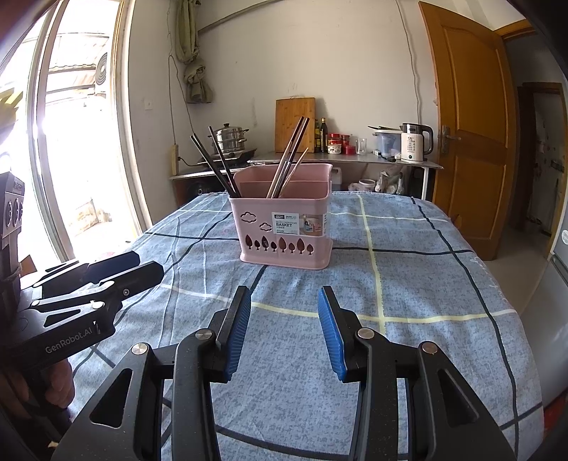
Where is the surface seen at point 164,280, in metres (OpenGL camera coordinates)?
(-0.192, -0.069, -0.317)

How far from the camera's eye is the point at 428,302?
225 mm

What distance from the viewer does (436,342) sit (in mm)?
174

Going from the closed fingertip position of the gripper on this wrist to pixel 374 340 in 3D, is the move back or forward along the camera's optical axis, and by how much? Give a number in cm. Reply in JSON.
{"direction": "back", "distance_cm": 5.8}

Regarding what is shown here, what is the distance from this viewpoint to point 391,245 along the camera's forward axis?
1.169 feet

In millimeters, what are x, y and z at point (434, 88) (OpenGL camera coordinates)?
(1181, 1164, -1080)

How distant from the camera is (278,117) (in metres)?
1.50

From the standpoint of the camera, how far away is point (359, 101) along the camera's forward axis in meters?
1.33

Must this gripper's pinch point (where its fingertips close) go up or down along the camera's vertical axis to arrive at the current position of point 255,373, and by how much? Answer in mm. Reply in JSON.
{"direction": "down", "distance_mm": 94}

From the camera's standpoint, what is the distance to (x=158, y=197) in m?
1.37

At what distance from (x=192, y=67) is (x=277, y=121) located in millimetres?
916

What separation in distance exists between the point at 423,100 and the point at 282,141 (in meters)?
1.20

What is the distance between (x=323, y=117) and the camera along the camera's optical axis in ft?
4.79

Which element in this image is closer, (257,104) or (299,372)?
(299,372)

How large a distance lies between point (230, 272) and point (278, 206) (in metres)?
0.12

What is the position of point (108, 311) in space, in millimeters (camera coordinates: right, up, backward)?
(-98, -41, -89)

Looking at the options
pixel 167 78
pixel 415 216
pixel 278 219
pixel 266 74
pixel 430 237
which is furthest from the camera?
pixel 266 74

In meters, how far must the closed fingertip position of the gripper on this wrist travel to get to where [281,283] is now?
0.17

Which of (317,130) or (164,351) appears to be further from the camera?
(317,130)

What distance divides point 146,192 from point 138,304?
128.8cm

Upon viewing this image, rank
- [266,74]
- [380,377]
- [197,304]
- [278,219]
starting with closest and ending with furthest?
[380,377]
[197,304]
[278,219]
[266,74]

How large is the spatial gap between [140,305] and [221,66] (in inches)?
77.16

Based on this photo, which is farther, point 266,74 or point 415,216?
point 266,74

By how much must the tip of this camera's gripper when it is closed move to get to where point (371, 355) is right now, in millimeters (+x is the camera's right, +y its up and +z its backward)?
(30, -5, 65)

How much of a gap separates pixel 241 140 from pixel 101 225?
304.7cm

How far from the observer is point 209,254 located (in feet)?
1.26

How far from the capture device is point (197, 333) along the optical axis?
0.08 m
